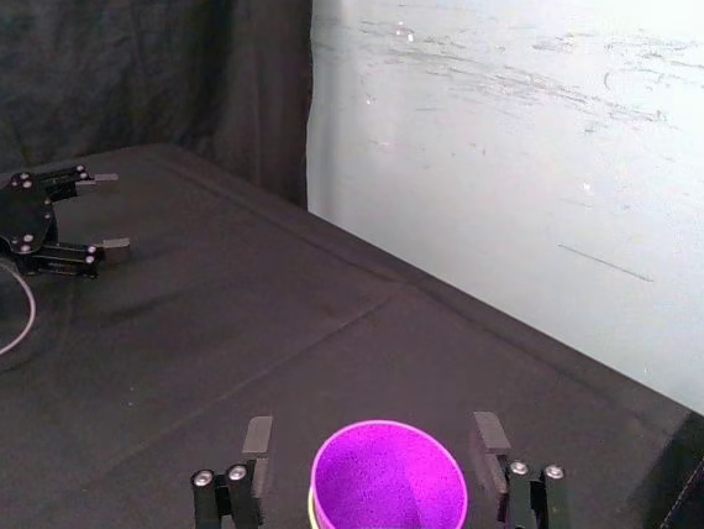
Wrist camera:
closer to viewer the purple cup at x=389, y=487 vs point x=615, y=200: The purple cup at x=389, y=487.
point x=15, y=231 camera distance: 13 inches.
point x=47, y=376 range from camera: 14 inches.
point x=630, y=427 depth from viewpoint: 14 inches.
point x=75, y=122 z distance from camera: 29 inches.
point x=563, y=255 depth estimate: 27 inches.
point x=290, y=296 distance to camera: 18 inches.
